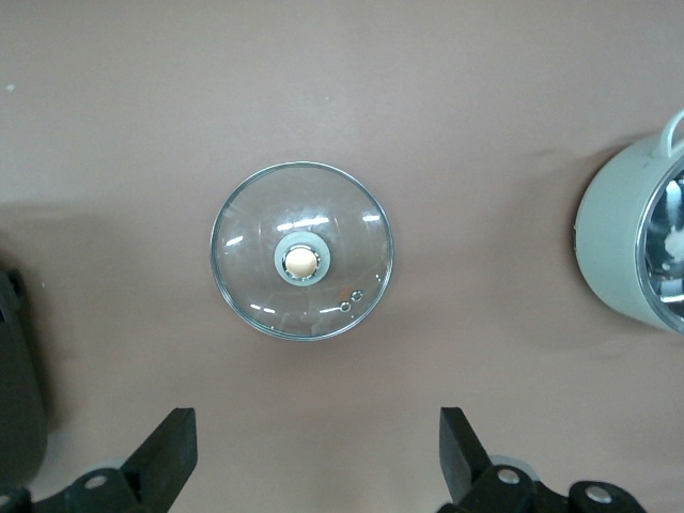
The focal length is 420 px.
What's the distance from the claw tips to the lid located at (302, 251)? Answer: Approx. 35 cm.
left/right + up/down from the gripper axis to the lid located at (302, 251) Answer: Left by 4 cm and up by 4 cm.
